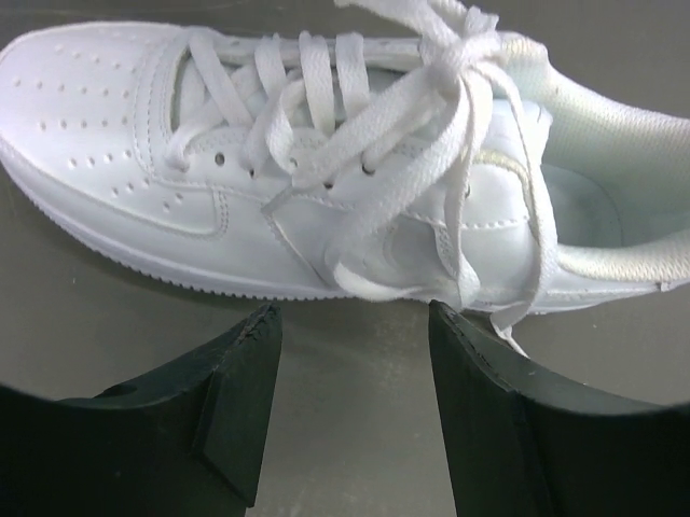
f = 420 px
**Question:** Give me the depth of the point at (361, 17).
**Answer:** Around 23.1 centimetres.

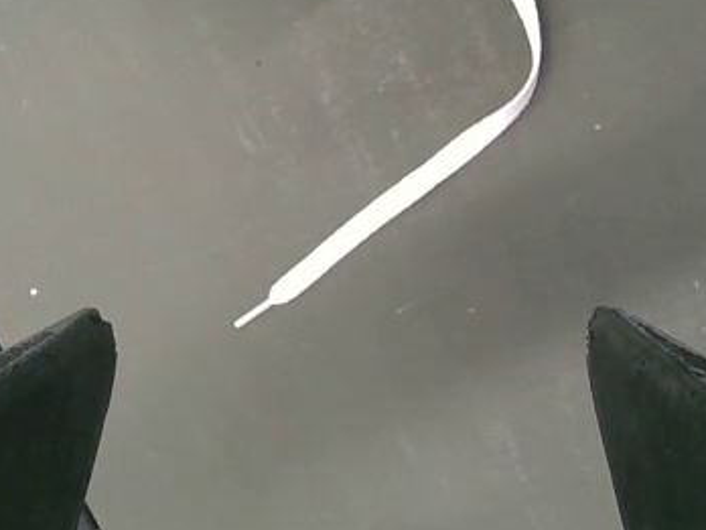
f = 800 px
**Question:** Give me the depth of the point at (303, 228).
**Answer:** Around 28.3 centimetres.

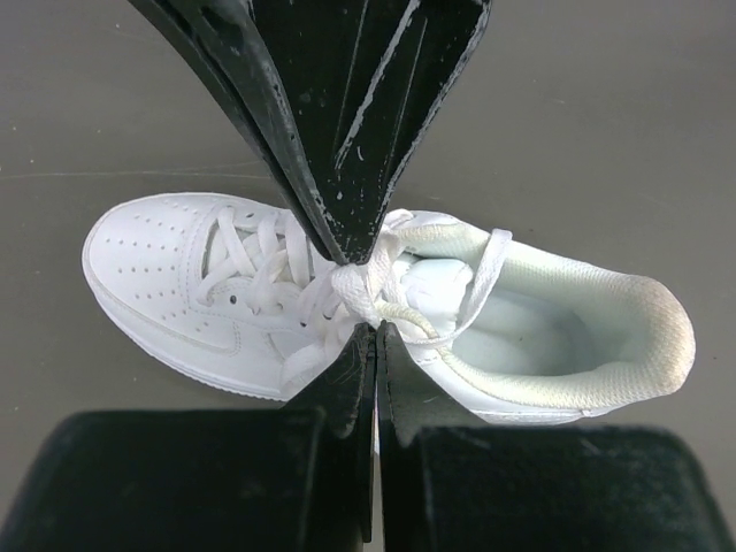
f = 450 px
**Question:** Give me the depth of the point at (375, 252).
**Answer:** Around 15.7 centimetres.

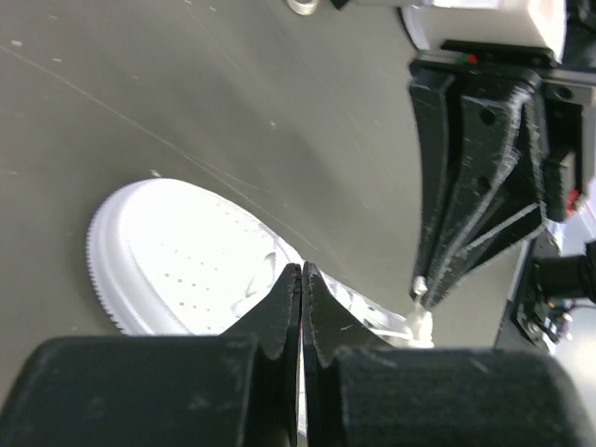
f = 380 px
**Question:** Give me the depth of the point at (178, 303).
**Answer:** Around 19.8 centimetres.

